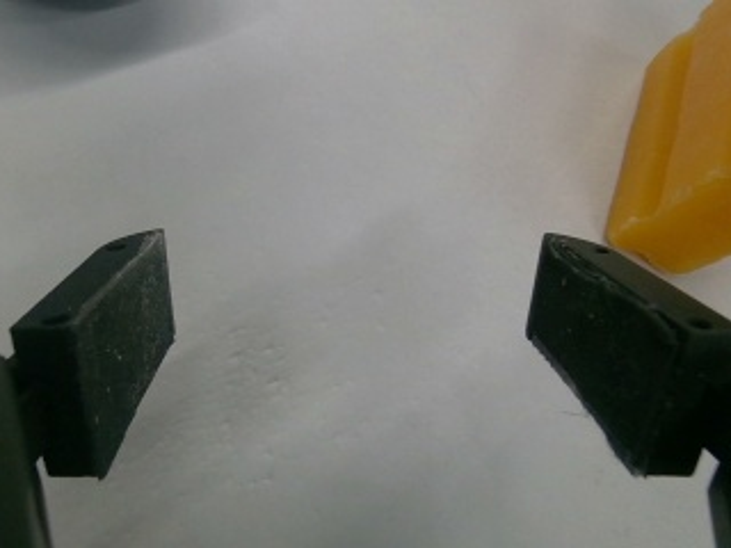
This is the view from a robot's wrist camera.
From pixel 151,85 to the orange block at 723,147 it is 175 mm.
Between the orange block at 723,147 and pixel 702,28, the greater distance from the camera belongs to pixel 702,28.
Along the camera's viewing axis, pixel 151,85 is 161 mm out.
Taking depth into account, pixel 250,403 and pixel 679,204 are 140 mm apart.
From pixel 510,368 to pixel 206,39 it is 153 mm.
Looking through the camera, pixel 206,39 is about 174 mm away.
